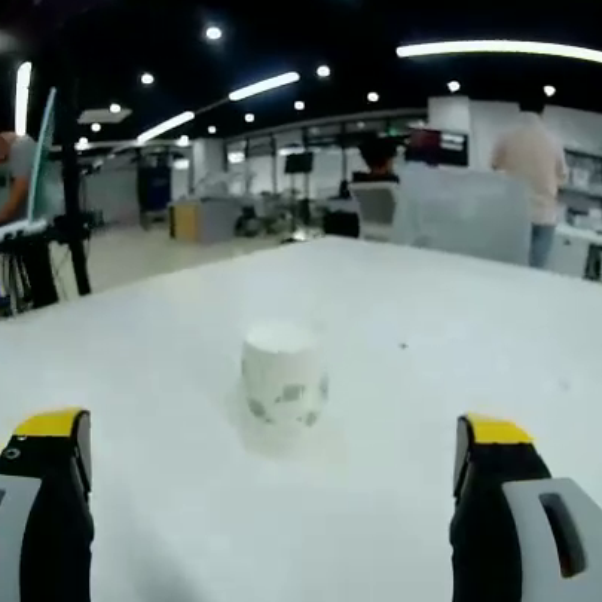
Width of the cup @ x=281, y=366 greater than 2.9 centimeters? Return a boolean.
true
